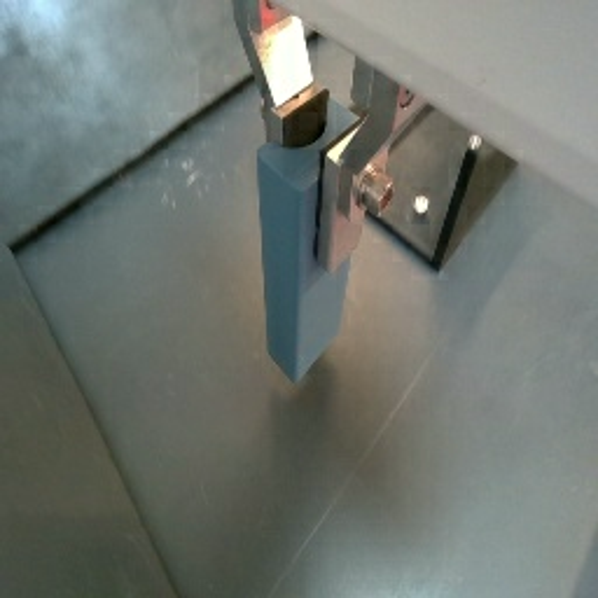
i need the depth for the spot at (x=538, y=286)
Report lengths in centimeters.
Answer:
approximately 24.2cm
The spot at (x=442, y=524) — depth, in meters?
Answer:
approximately 0.180m
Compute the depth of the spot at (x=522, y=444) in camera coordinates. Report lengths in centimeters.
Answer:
approximately 19.6cm
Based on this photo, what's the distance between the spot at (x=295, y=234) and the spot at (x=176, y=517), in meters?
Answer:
approximately 0.126m
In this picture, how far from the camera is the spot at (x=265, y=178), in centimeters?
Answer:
approximately 13.8cm
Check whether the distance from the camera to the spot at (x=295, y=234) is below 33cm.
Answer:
yes
